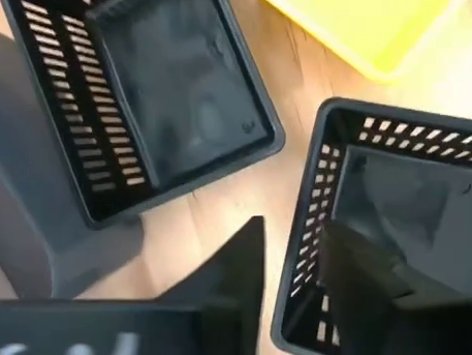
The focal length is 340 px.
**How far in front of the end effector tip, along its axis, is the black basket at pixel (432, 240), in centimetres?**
7.0 cm.

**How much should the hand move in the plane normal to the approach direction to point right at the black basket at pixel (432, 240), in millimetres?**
85 mm to the right / 49 mm down.

